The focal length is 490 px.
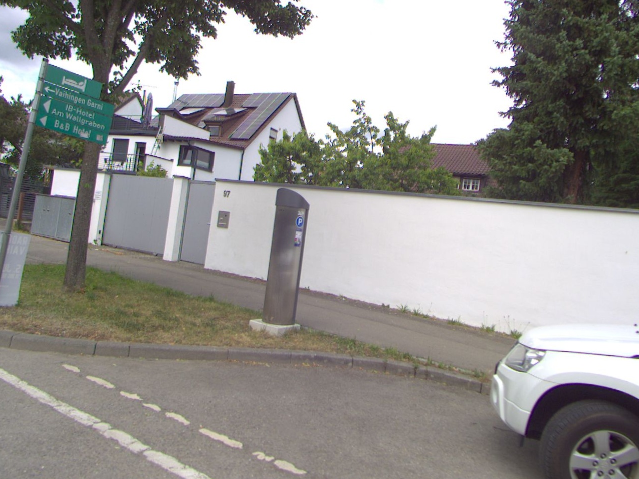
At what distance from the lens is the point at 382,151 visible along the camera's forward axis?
2340 centimetres

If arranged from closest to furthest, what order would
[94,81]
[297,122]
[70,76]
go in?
1. [70,76]
2. [94,81]
3. [297,122]

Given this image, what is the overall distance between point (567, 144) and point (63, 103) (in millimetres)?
8692

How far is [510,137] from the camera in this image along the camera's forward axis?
31.6ft

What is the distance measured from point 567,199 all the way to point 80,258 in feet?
27.9

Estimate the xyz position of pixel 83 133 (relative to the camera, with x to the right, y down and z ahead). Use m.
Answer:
(-2.92, -1.26, 6.16)

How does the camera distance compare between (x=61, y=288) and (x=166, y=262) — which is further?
(x=166, y=262)

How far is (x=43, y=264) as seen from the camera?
31.8ft

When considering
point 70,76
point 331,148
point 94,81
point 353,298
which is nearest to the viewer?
point 70,76

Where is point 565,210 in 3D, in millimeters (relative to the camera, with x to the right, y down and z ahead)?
(4223, -485, 8391)

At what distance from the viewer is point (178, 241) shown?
44.0 feet

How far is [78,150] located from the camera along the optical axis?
6.95 m

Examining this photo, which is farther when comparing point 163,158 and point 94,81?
point 163,158

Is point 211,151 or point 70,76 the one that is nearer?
point 70,76

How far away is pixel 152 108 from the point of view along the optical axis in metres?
32.4

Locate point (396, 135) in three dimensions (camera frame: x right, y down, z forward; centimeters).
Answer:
(373, -484, 2369)

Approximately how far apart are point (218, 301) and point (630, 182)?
1374 cm

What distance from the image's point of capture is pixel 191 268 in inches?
481

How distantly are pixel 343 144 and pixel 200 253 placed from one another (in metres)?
13.2

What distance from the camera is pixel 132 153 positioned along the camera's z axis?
3120cm

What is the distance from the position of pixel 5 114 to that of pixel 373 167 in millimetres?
15313

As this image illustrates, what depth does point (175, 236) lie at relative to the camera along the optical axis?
43.9 feet

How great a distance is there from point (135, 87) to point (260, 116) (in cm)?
2925
